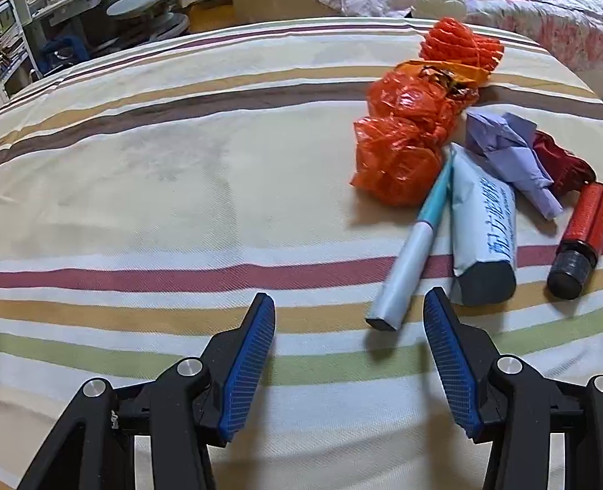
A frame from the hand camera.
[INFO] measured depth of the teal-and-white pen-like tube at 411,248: 13.3 cm.
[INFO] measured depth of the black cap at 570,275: 11.3 cm.
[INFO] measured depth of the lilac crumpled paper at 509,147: 15.0 cm.
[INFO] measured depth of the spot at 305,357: 12.7 cm.
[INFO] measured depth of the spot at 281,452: 10.7 cm.
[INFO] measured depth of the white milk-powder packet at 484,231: 12.0 cm.
